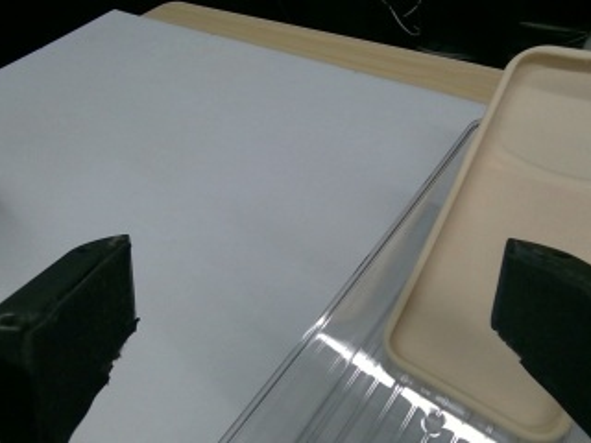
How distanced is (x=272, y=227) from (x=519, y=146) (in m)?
0.146

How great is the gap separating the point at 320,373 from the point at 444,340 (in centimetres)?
6.4

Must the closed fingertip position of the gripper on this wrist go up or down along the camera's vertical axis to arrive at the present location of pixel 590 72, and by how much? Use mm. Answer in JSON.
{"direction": "up", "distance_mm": 76}

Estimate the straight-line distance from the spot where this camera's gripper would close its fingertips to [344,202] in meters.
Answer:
0.163

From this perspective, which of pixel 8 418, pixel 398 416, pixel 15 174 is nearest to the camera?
pixel 8 418

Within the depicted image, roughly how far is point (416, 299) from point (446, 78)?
224 mm

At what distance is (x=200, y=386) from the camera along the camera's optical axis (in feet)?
0.672

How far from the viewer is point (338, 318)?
0.220 meters

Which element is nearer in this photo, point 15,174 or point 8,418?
point 8,418

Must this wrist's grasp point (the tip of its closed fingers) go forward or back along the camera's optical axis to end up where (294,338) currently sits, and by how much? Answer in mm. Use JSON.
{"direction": "forward", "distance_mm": 103}

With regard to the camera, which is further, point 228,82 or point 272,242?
point 228,82

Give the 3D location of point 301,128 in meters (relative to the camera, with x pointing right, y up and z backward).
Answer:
(0.005, 0.075, -0.325)

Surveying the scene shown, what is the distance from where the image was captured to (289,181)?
289 mm

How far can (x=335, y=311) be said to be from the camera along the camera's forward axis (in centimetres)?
22.3

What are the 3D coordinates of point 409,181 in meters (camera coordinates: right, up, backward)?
(0.076, 0.027, -0.276)

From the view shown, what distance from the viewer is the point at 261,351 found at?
0.213 m

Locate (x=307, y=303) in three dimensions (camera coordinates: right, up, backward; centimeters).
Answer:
(0.7, -4.6, -22.8)

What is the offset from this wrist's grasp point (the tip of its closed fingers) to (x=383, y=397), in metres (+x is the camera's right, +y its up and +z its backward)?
(0.039, -0.077, -0.079)

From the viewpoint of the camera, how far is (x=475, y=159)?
8.11 inches

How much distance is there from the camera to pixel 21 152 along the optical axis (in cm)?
35.7

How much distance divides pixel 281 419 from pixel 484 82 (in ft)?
0.996

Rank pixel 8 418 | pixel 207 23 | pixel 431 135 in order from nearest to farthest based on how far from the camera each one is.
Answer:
1. pixel 8 418
2. pixel 431 135
3. pixel 207 23

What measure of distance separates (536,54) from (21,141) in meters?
0.415

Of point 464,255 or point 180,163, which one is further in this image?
point 180,163

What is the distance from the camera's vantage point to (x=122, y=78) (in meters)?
0.416

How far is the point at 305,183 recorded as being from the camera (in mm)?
286

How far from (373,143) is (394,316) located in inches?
5.71
